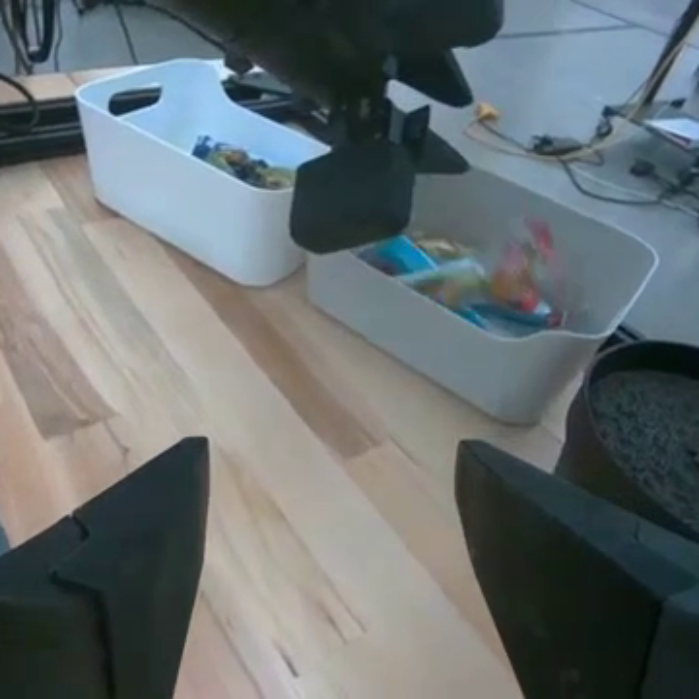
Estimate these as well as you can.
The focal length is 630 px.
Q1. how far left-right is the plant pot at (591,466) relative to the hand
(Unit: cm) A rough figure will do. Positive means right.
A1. +12

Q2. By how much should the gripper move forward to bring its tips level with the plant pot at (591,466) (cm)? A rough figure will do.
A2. 12

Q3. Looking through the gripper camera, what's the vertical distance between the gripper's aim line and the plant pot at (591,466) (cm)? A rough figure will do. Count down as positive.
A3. +8

